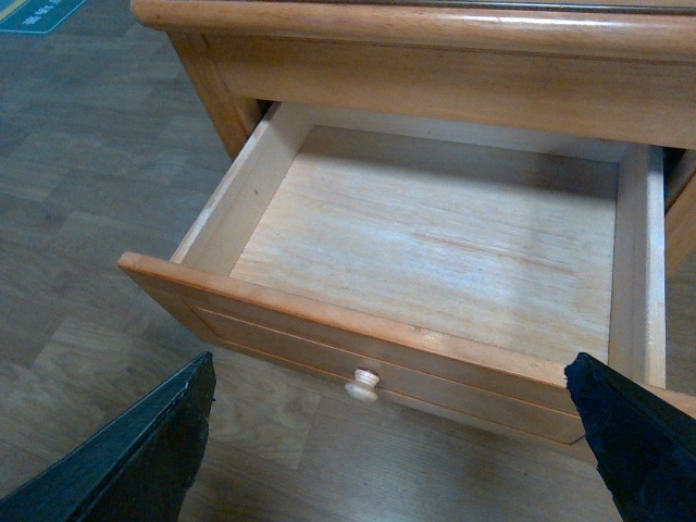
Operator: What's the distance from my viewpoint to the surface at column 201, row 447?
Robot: 0.092 m.
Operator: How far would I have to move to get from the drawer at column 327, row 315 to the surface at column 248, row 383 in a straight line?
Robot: 0.449 m.
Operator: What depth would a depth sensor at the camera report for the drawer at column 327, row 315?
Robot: 0.263 m.
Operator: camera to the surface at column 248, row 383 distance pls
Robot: 0.662 m.
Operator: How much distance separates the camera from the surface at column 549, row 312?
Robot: 0.351 m.
